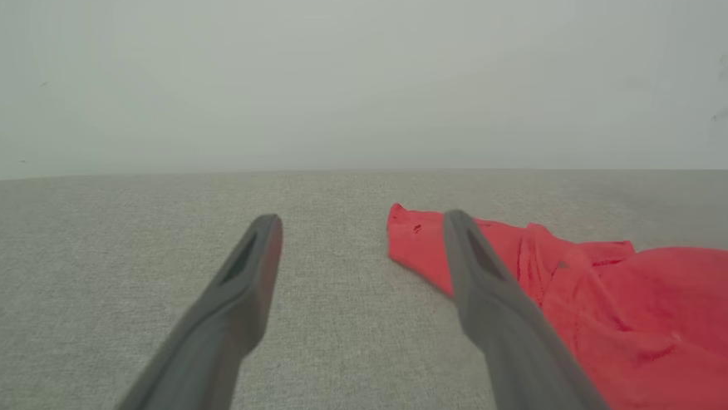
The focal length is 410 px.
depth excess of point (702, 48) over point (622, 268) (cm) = 35.5
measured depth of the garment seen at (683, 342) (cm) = 20.5
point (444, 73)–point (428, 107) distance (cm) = 5.4
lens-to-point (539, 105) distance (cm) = 62.2
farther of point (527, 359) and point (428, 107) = point (428, 107)
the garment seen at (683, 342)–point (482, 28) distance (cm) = 47.0
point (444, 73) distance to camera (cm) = 57.8
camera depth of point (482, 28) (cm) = 55.1
